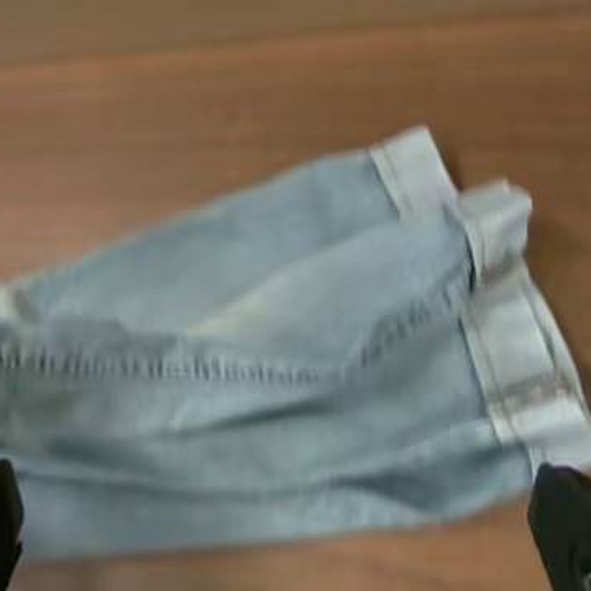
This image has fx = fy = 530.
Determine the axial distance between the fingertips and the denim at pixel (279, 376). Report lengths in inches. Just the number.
6.0
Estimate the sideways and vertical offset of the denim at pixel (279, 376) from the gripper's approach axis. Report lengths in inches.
left: 0.2, then down: 3.0
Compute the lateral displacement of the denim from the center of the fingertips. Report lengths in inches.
left: 0.2
